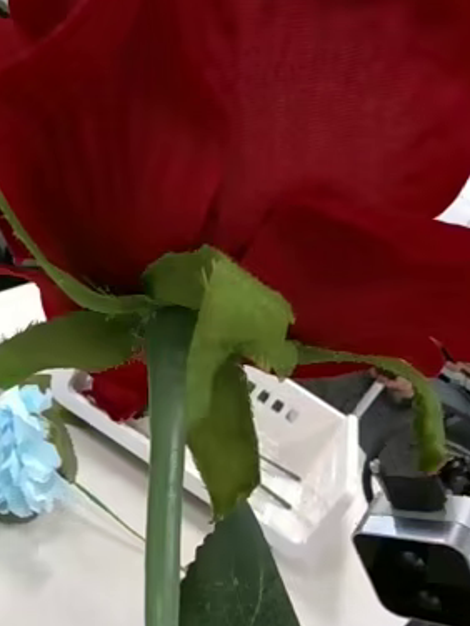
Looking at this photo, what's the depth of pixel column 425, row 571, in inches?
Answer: 8.6 inches
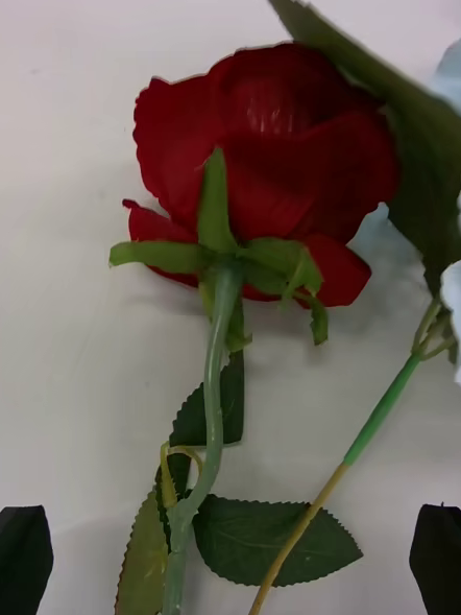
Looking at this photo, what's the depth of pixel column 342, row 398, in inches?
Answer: 6.6 inches
